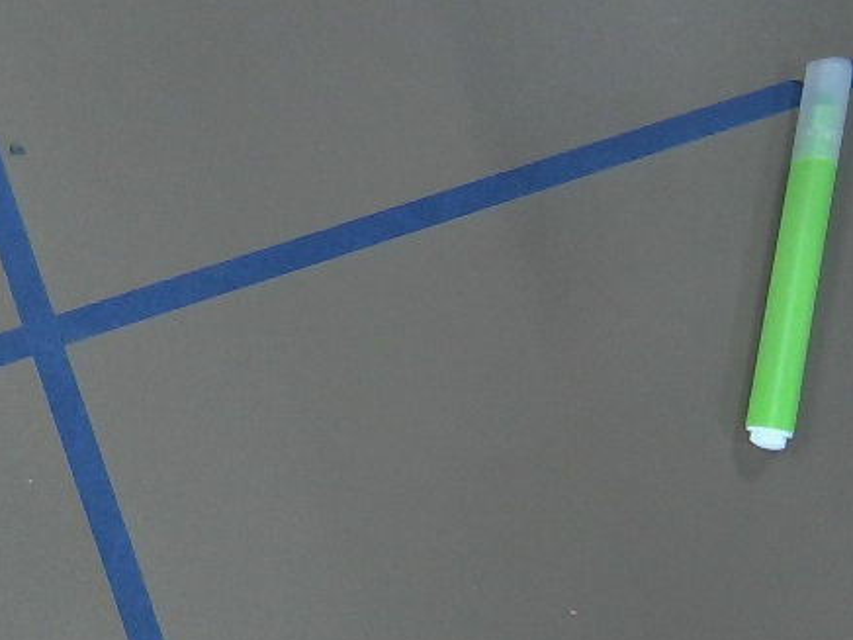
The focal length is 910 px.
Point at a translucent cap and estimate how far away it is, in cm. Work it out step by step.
Position in the image: (826, 85)
Edge pixels: (815, 156), (831, 58)
Size in the image = sqrt((831 - 815)^2 + (156 - 58)^2) = 99 px
Real size: about 3.5 cm
Depth = focal length * real size / size in the image = 910 * 3.5 / 99 = 32.2 cm
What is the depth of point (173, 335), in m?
0.294
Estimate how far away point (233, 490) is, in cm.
29.4
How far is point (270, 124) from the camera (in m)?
0.301
